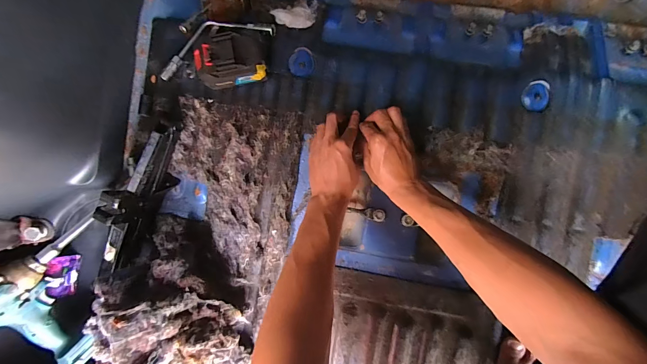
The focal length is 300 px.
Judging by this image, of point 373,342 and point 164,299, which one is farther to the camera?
point 373,342

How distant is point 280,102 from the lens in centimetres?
55.5

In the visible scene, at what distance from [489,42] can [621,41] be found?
0.234 metres

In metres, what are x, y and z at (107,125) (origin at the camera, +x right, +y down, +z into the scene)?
(-0.382, -0.099, 0.534)

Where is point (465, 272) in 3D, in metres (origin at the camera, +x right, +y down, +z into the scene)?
(0.168, 0.107, 0.357)

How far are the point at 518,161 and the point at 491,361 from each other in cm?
35.6

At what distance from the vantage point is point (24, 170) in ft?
1.567

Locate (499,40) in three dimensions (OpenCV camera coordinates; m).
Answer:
(0.320, -0.257, 0.549)

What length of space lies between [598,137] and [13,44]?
2.914 feet

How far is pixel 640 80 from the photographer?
522 mm

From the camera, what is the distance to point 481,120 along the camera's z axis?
531mm

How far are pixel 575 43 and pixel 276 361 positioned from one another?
69.3 centimetres

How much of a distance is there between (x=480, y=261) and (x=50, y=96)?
2.041 feet

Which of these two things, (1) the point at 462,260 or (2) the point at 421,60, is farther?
(2) the point at 421,60

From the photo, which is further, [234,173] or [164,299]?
[234,173]

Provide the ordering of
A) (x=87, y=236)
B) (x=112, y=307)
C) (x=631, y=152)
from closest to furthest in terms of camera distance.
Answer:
(x=112, y=307), (x=631, y=152), (x=87, y=236)

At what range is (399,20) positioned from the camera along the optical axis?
570 mm

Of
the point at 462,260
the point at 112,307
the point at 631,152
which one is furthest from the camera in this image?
the point at 631,152

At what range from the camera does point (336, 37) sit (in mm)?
570

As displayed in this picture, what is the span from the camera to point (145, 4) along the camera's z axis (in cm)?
57.3

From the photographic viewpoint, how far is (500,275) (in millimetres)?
311

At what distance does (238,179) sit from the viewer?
0.555 metres

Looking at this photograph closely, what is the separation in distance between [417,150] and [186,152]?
0.423 m
